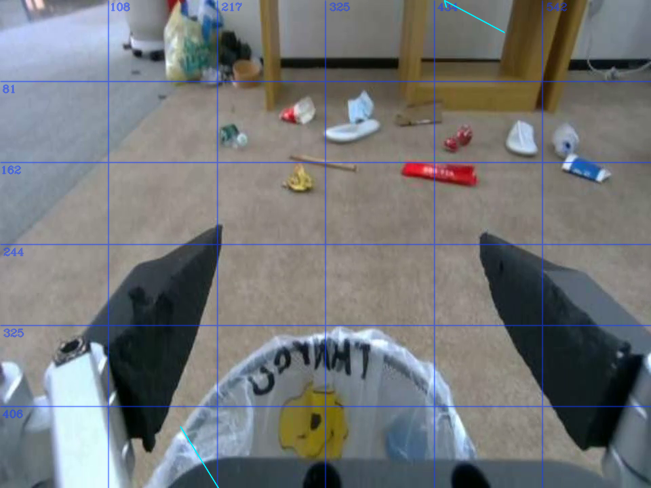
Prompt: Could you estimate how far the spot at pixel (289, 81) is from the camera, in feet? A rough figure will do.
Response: The camera is 6 feet from the spot at pixel (289, 81).

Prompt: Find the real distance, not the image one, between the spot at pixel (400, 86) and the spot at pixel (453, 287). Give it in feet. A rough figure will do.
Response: Close to 4 feet.

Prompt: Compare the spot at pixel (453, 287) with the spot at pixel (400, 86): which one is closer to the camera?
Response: Going with the spot at pixel (453, 287).

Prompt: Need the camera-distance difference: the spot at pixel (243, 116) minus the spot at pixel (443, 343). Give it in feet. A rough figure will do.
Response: by 3 feet

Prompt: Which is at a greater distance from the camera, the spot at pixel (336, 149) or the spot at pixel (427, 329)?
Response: I'd go with the spot at pixel (336, 149).

